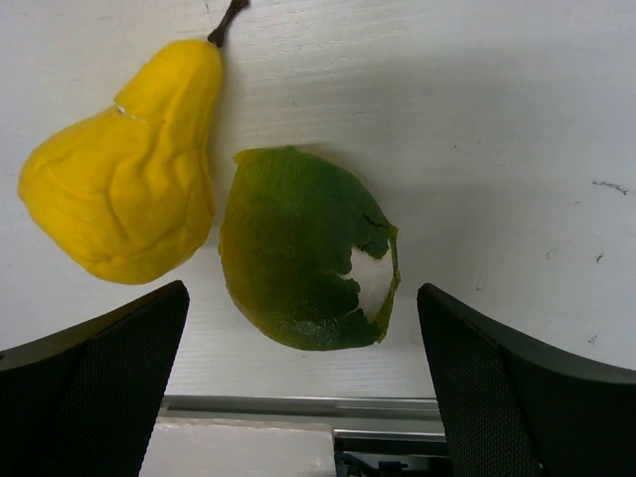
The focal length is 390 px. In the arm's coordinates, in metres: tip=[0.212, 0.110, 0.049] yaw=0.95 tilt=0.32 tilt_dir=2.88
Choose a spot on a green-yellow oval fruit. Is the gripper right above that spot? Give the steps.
Green-yellow oval fruit: pixel (308, 250)
Where the gripper would land: (301, 287)
Offset right in the image ~ 0.005 m
Offset up in the image ~ 0.028 m
Image right, in the arm's axes = (cos(yaw), sin(yaw)) = (cos(0.95), sin(0.95)) = (0.582, 0.813)
Image up, in the arm's axes = (-sin(yaw), cos(yaw)) = (-0.813, 0.582)
Move = offset right * image right + offset up * image up = 0.005 * (0.582, 0.813) + 0.028 * (-0.813, 0.582) = (-0.020, 0.020) m
Target = tip + move = (0.212, 0.110) + (-0.020, 0.020) = (0.192, 0.130) m
Distance to move = sqrt((-0.020)**2 + 0.020**2) = 0.028 m
Lined up (within 0.02 m)? 0.028 >= 0.02, so no
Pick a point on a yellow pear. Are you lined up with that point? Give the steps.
Yellow pear: pixel (115, 186)
Where the gripper would land: (301, 287)
Offset right in the image ~ -0.056 m
Offset up in the image ~ 0.044 m
Image right, in the arm's axes = (cos(yaw), sin(yaw)) = (cos(0.95), sin(0.95)) = (0.582, 0.813)
Image up, in the arm's axes = (-sin(yaw), cos(yaw)) = (-0.813, 0.582)
Move = offset right * image right + offset up * image up = -0.056 * (0.582, 0.813) + 0.044 * (-0.813, 0.582) = (-0.068, -0.020) m
Target = tip + move = (0.212, 0.110) + (-0.068, -0.020) = (0.144, 0.090) m
Distance to move = sqrt((-0.068)**2 + (-0.020)**2) = 0.071 m
Lined up (within 0.02 m)? 0.071 >= 0.02, so no
